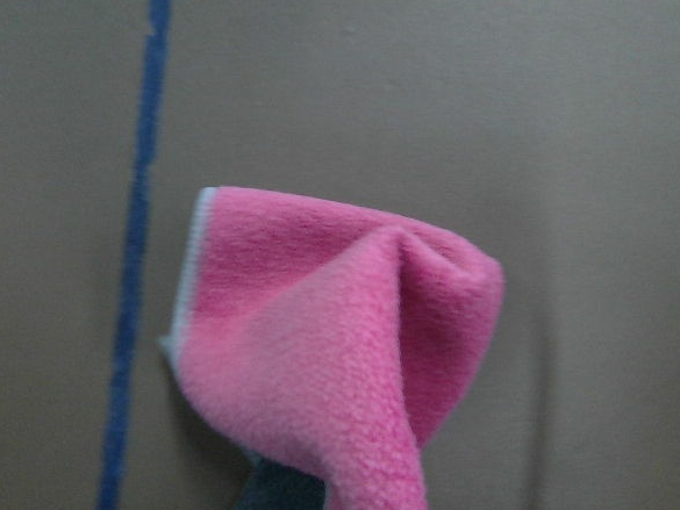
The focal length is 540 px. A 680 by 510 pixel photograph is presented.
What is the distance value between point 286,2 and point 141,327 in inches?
5.80

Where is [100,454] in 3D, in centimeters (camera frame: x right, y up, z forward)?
(-9.9, -8.2, 22.4)

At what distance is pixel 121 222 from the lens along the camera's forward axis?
22.4 cm

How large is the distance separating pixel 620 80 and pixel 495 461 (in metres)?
0.163

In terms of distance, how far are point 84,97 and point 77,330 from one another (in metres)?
0.098

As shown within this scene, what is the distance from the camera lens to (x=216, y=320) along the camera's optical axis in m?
0.212

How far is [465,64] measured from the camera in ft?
0.717

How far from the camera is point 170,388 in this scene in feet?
0.731

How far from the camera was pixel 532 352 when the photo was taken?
0.217 m

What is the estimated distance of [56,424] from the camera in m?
0.224

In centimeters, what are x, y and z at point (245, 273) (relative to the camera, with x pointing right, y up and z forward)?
(-3.7, -0.7, 21.1)

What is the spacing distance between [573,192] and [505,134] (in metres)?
0.036

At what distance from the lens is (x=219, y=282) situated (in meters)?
0.212

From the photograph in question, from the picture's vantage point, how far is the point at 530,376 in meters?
0.217

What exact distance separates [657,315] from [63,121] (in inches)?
10.12

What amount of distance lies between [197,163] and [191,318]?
2.52 inches

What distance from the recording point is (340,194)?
0.220m

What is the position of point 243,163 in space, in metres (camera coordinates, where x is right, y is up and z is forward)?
(-0.040, 0.038, 0.222)
